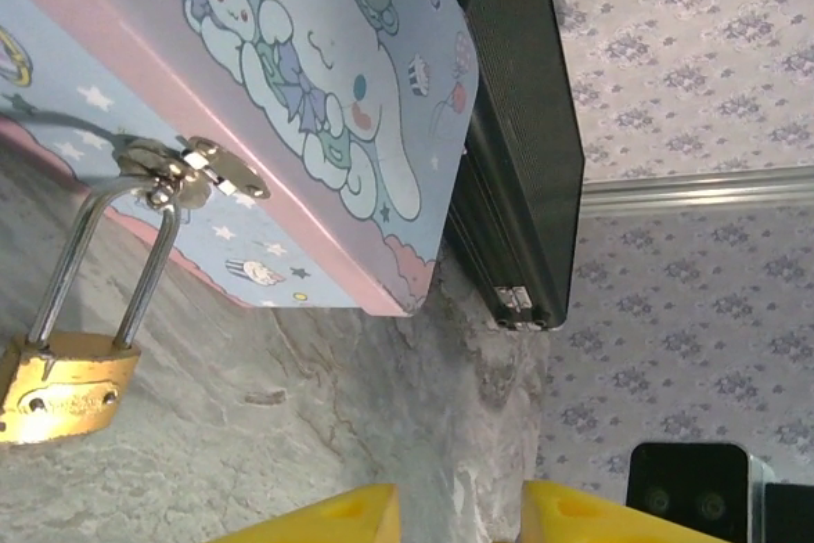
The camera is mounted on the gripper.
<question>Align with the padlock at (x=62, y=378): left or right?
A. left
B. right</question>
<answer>A. left</answer>
